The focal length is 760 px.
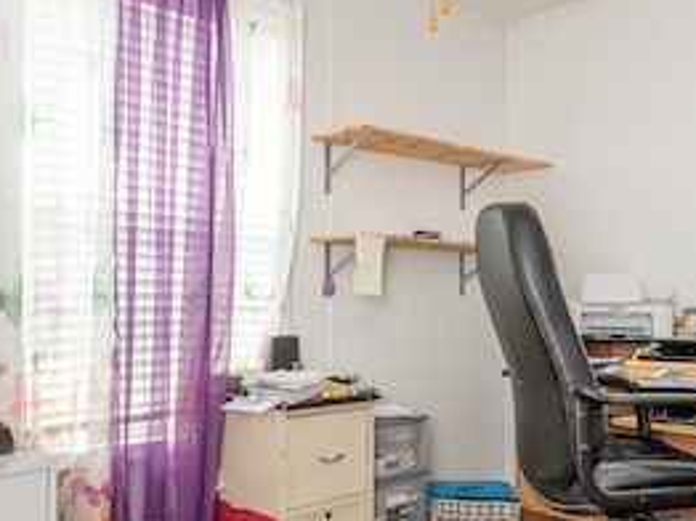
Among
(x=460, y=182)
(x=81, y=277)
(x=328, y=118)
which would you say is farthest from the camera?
(x=460, y=182)

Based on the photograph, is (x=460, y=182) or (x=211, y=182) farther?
(x=460, y=182)

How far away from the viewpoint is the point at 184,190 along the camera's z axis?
8.30 ft

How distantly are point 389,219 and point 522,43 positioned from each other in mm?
1228

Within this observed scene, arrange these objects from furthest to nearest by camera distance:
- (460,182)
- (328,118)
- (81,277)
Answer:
(460,182), (328,118), (81,277)

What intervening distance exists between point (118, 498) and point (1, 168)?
1.06 m

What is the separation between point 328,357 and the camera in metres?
3.04

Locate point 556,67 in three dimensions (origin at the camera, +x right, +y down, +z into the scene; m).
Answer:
(0.97, -0.89, 3.73)

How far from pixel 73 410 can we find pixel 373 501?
108 centimetres

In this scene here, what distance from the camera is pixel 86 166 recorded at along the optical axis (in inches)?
92.7

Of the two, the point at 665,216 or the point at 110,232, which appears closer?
the point at 110,232

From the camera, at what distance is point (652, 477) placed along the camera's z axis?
195 cm

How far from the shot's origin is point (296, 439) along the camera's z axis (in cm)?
240

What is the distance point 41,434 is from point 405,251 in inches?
68.2

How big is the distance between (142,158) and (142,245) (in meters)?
0.28

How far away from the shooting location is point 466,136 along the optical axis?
369cm

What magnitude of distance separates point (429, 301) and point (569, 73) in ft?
4.14

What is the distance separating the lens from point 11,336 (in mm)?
2179

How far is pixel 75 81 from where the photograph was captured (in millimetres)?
2356

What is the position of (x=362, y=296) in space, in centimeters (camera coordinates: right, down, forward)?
(5, 16, 317)

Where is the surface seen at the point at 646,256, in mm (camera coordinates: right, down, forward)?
(1275, -3, 3358)

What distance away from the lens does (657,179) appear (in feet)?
11.0
